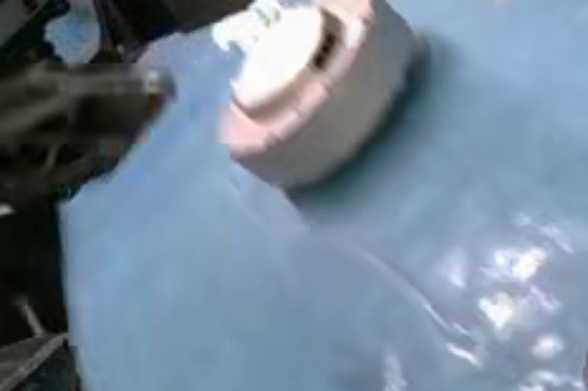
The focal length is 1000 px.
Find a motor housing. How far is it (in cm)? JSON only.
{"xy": [314, 84], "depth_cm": 39.7}
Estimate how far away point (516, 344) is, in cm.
27.3
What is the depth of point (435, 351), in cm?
30.4
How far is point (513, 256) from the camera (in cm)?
29.5
